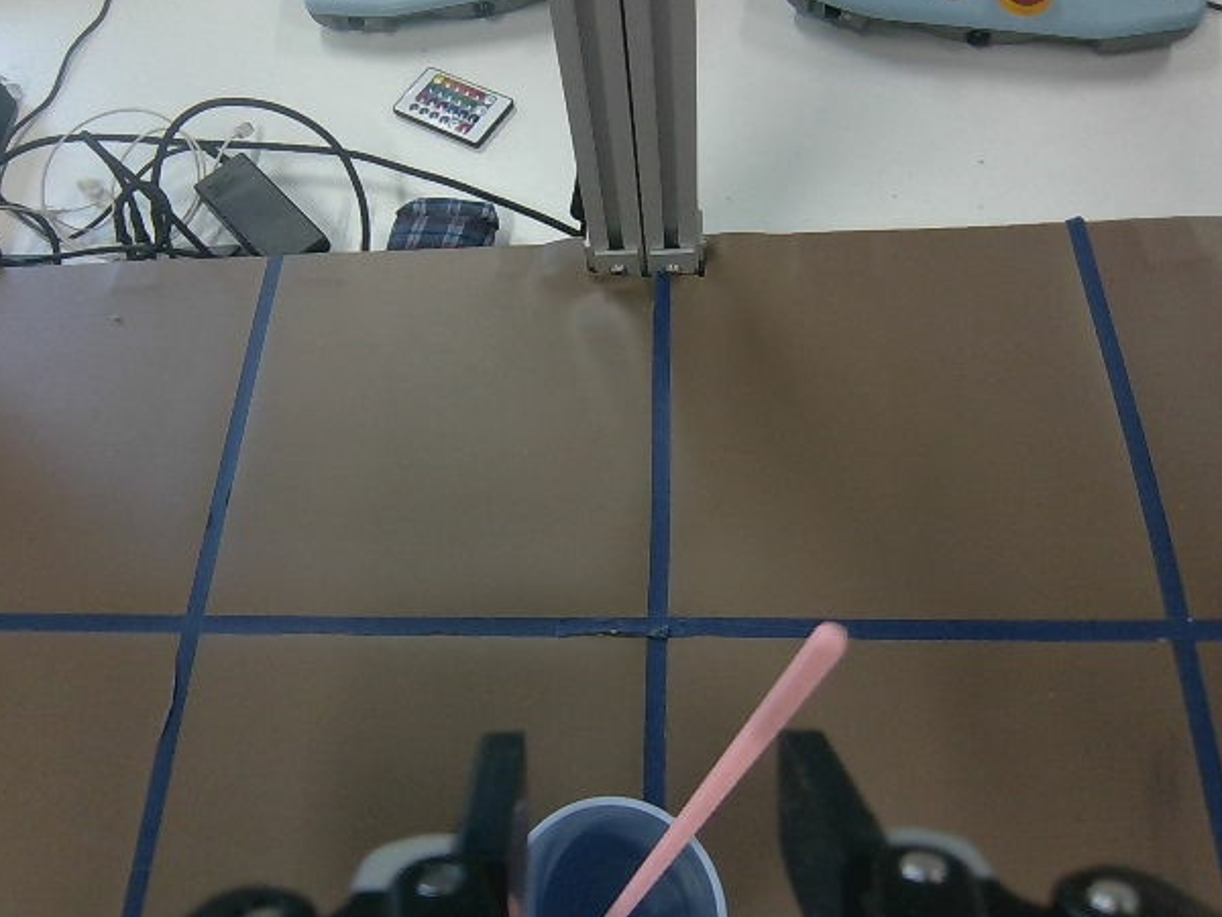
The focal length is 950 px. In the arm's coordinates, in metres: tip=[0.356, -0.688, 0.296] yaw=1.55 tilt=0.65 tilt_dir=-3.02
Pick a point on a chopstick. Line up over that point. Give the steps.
Chopstick: pixel (740, 761)
Where the gripper would land: (685, 899)
Error right in the picture ~ 0.019 m
Error up in the picture ~ 0.017 m
Picture right, in the arm's axes = (cos(yaw), sin(yaw)) = (cos(1.55), sin(1.55)) = (0.021, 1.000)
Picture up, in the arm's axes = (-sin(yaw), cos(yaw)) = (-1.000, 0.021)
Move = error right * picture right + error up * picture up = 0.019 * (0.021, 1.000) + 0.017 * (-1.000, 0.021) = (-0.017, 0.019) m
Goal = tip + move = (0.356, -0.688) + (-0.017, 0.019) = (0.339, -0.669) m
Length of the move = sqrt((-0.017)**2 + 0.019**2) = 0.025 m
Lined up before moving (within 0.02 m)? 0.025 >= 0.02, so no
